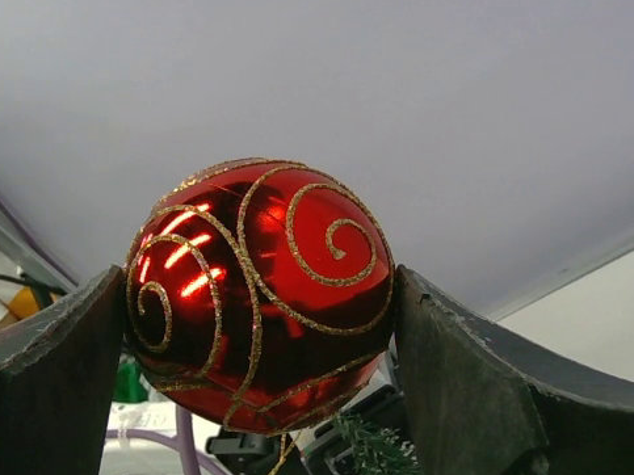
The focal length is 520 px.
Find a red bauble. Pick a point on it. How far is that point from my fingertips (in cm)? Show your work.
Where the fingertips would meet: at (263, 280), depth ≈ 14.9 cm
Red bauble: at (260, 265), depth ≈ 11.4 cm
Ahead = object depth - fingertip depth = 11.4 - 14.9 = -3.5 cm
Right of the fingertips ≈ 0.0 cm
Down from the fingertips ≈ -0.8 cm
Total distance = √(ahead² + right² + down²) = √((-3.5)² + 0.0² + (-0.8)²) = 3.6 cm
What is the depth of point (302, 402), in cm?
12.0
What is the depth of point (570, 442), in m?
0.06
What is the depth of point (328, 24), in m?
0.56
